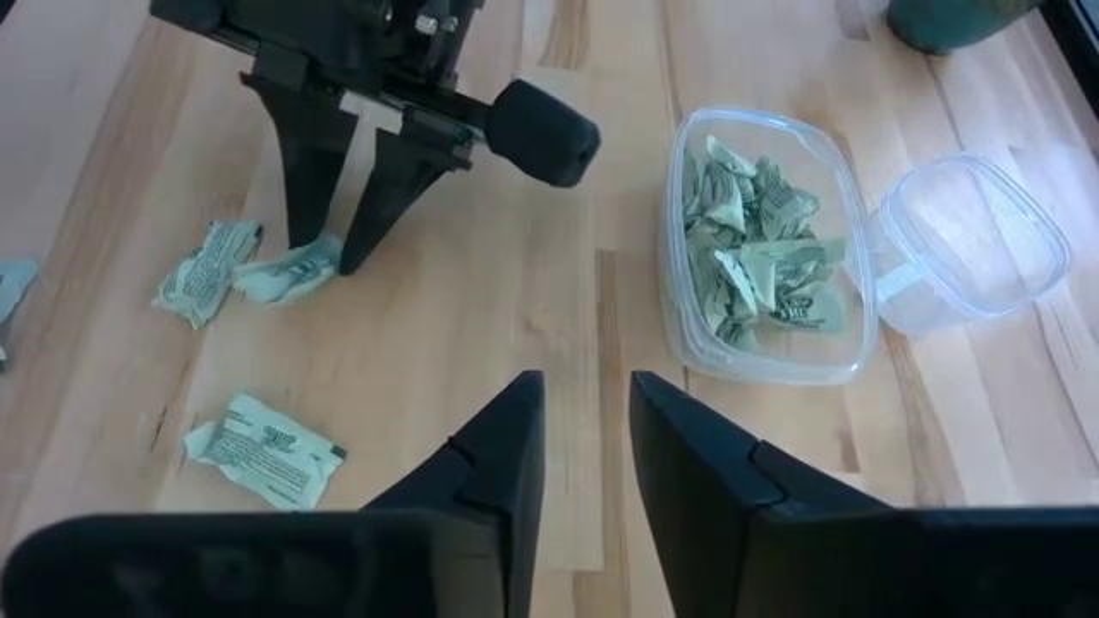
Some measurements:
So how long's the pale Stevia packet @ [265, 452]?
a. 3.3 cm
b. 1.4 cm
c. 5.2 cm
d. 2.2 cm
c

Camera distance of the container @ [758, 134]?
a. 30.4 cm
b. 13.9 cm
a

